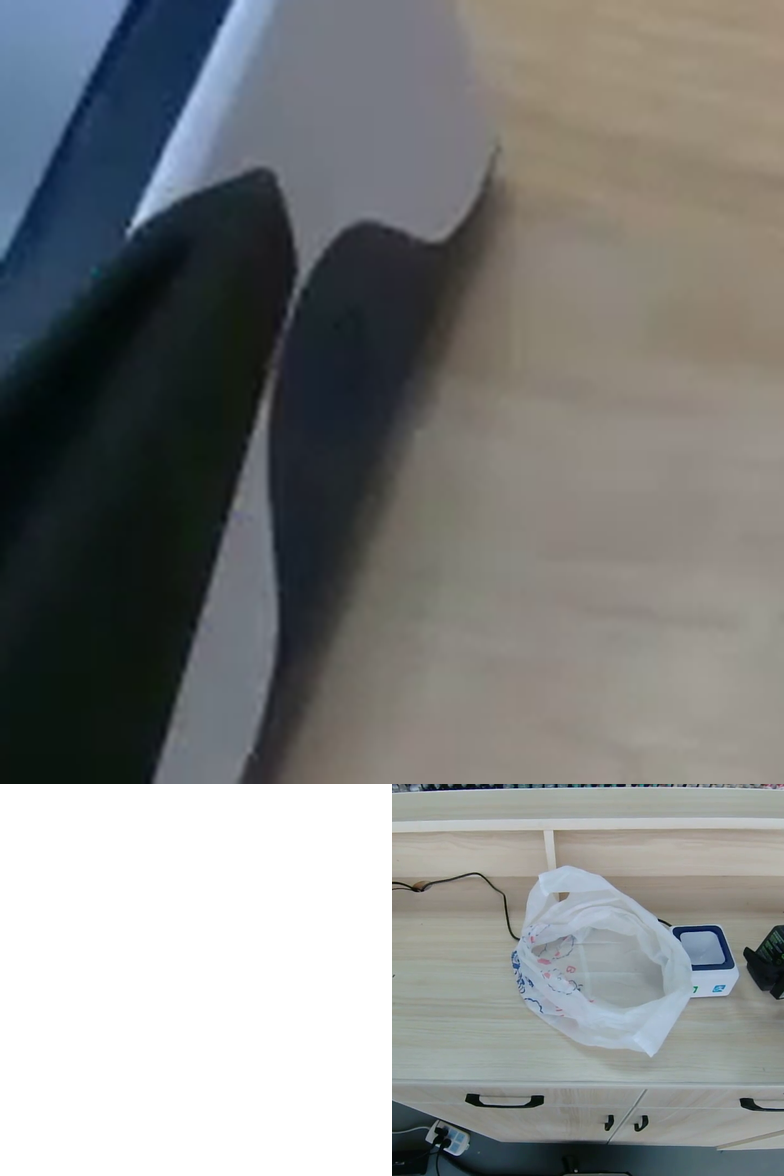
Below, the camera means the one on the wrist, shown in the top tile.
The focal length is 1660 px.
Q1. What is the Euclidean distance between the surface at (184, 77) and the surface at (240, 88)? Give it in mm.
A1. 5

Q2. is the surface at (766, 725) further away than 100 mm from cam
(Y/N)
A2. Y

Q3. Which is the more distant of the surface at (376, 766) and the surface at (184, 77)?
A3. surface at (376, 766)

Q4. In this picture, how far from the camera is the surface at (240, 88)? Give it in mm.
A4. 166

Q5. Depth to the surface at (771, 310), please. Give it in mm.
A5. 222

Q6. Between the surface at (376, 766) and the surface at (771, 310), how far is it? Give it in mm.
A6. 79

